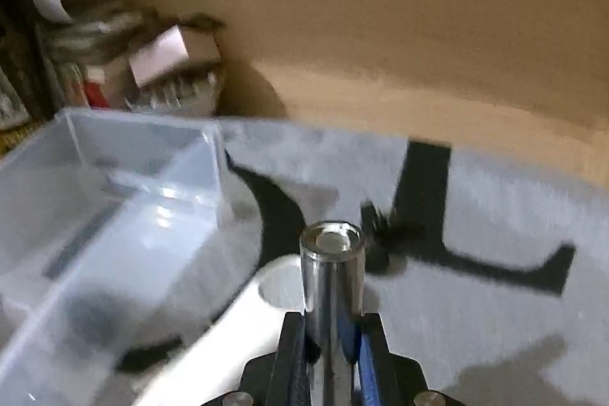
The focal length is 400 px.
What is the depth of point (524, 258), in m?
0.259
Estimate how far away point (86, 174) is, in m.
0.305
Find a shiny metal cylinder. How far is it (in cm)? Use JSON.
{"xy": [332, 249], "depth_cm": 9.6}
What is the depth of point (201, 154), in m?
0.244
